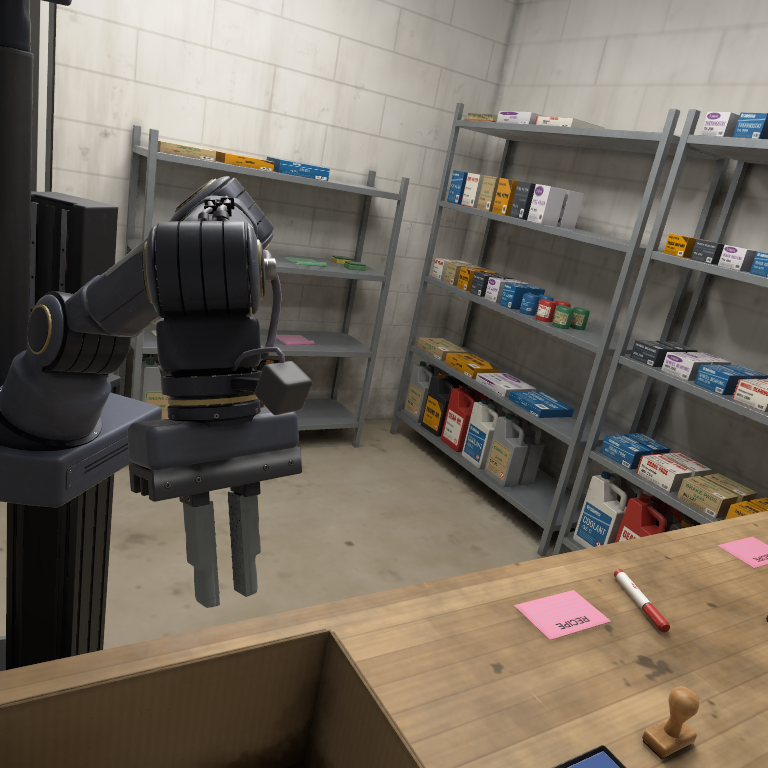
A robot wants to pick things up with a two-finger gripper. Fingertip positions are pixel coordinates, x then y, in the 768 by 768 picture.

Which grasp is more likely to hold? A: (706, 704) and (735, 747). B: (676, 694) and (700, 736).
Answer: B

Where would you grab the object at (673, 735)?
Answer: [[662, 696], [700, 730]]

